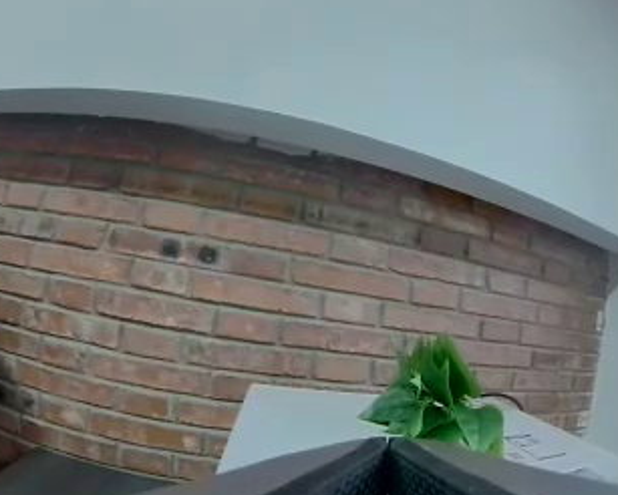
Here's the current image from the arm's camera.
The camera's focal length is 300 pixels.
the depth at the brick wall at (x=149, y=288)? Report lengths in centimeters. Approximately 54.7 centimeters.
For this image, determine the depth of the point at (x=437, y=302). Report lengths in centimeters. Approximately 57.7 centimeters.
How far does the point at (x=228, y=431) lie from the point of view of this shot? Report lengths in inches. Approximately 19.8 inches.
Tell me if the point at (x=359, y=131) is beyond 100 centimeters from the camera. No.
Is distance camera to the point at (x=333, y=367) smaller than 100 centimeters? Yes.
